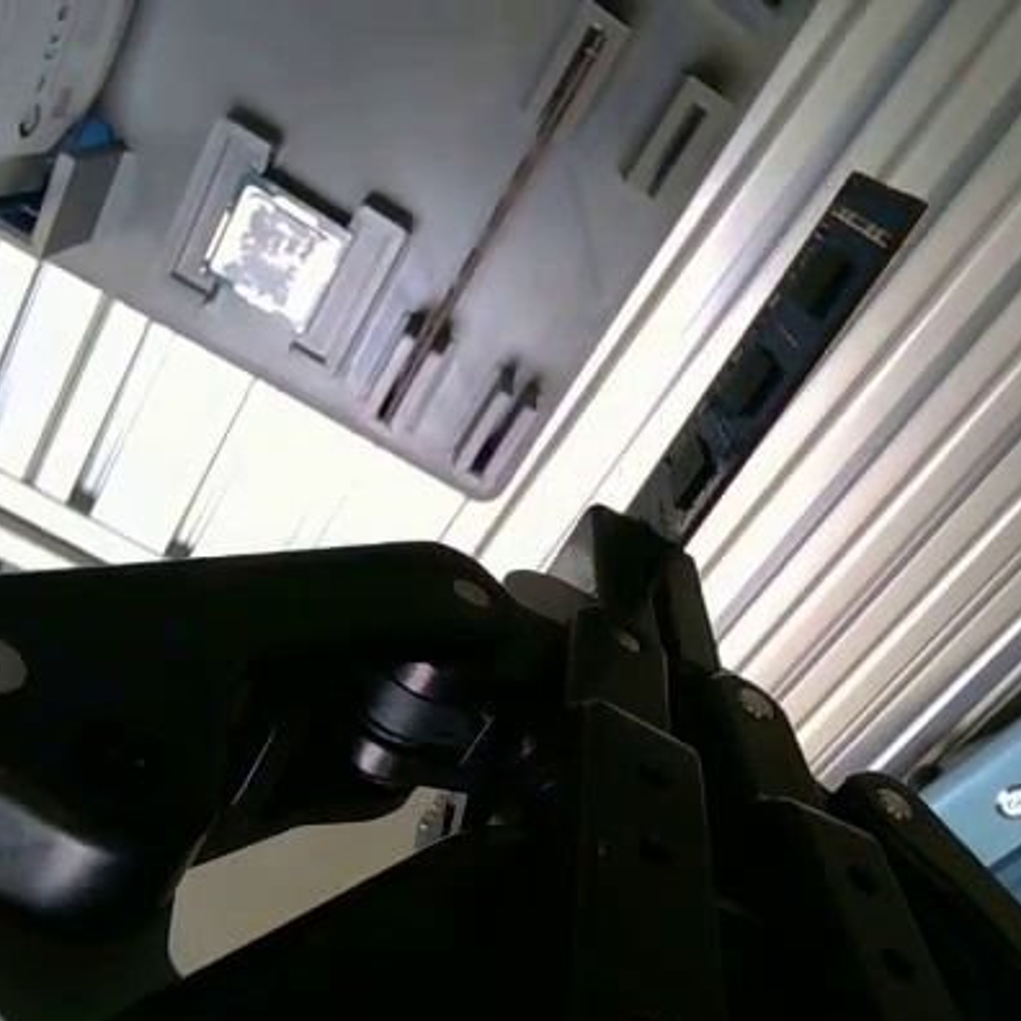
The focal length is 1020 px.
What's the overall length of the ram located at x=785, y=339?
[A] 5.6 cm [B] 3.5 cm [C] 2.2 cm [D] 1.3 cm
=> A
